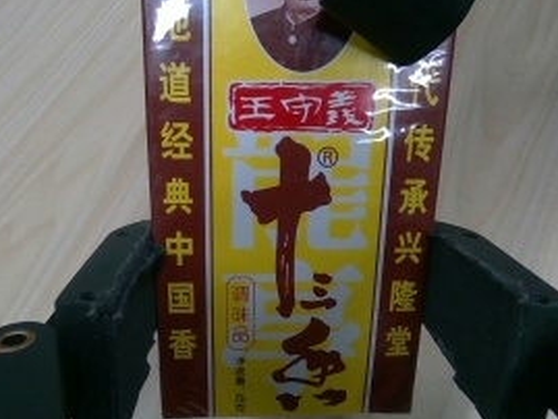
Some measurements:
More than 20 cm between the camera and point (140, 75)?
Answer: yes
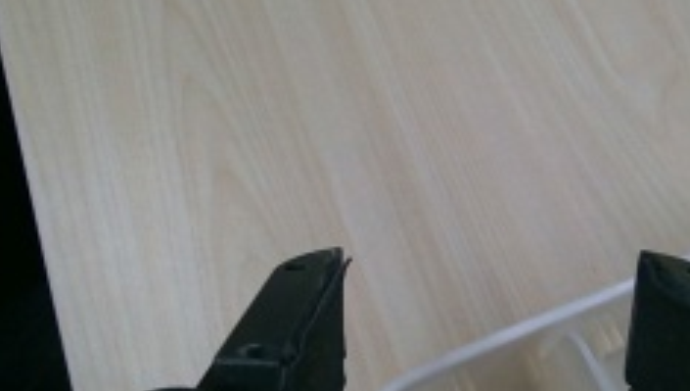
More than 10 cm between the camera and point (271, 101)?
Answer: yes
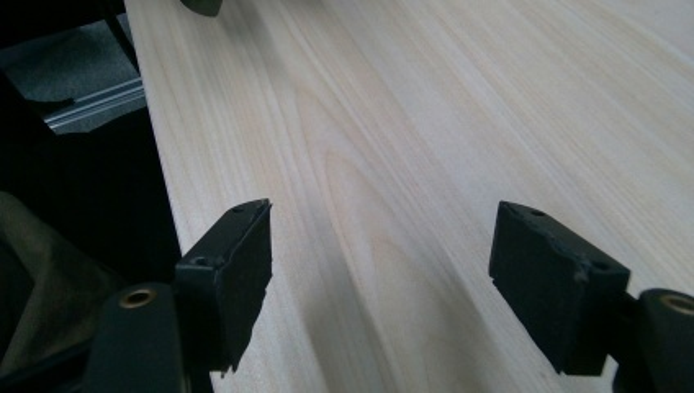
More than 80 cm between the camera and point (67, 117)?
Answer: yes
